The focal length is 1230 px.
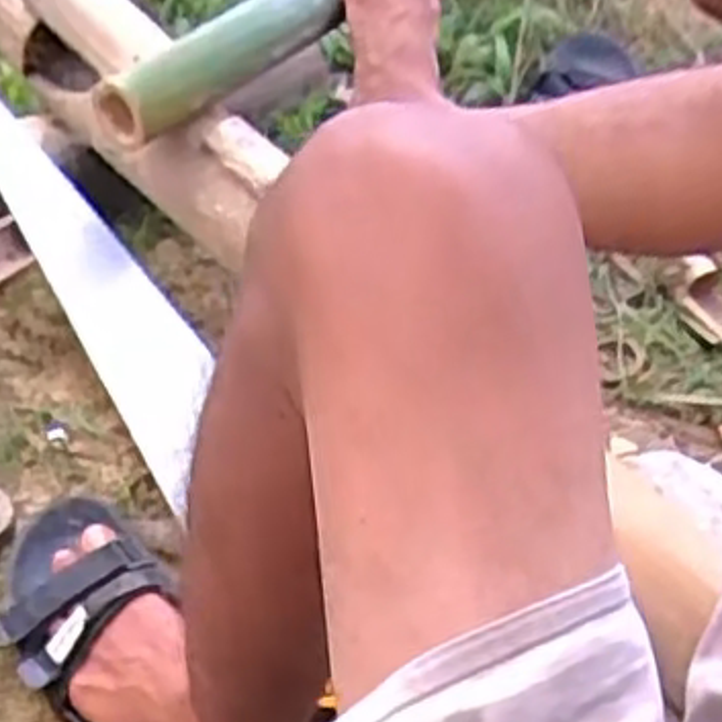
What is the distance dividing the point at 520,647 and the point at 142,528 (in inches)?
21.71

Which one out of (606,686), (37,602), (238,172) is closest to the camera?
(606,686)

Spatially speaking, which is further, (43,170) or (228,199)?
(43,170)

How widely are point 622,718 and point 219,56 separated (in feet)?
2.178

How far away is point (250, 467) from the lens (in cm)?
48.1

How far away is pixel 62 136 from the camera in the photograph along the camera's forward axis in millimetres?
1043

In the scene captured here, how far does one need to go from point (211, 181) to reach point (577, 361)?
549 mm

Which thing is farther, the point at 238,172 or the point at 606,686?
the point at 238,172

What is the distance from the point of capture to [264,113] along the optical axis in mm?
1145

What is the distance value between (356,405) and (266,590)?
5.48 inches

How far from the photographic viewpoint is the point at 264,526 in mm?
491

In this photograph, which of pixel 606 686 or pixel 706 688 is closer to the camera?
pixel 606 686

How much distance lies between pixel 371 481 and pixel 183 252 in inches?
27.63

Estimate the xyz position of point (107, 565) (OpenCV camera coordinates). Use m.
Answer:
(-0.174, 0.140, 0.826)

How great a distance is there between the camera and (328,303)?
15.71 inches

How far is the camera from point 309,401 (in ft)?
1.355

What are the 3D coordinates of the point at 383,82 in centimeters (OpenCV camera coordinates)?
(1.5, -20.3, 94.0)

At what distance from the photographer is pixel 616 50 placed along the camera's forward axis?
1241 millimetres

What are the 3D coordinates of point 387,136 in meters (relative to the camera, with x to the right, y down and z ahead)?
(0.008, -0.072, 0.411)

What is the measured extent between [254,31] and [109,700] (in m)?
0.513

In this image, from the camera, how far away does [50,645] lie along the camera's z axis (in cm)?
79.4

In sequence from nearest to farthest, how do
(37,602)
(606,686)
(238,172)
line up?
(606,686) → (37,602) → (238,172)

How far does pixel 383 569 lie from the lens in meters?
0.394
